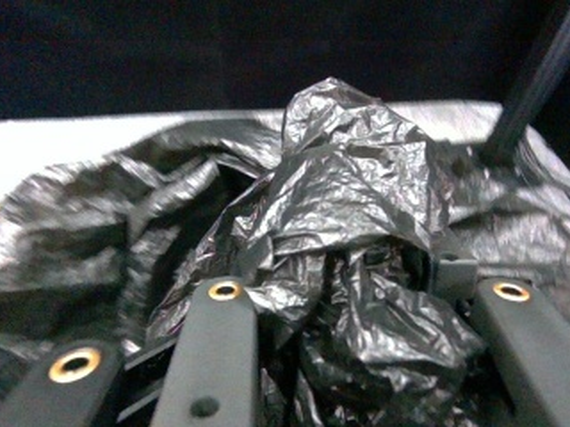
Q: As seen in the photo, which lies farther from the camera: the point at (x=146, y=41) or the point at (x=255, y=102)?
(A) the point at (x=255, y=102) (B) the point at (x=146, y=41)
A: A
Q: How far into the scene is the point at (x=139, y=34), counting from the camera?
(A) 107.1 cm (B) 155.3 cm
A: A
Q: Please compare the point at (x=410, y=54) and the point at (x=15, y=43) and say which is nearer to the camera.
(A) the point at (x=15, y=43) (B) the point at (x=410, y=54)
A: A
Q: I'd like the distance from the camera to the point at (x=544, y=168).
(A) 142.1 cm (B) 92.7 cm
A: A
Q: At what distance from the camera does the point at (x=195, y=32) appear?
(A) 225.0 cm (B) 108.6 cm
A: B
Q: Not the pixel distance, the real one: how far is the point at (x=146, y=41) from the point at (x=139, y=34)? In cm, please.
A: 2.4 cm.
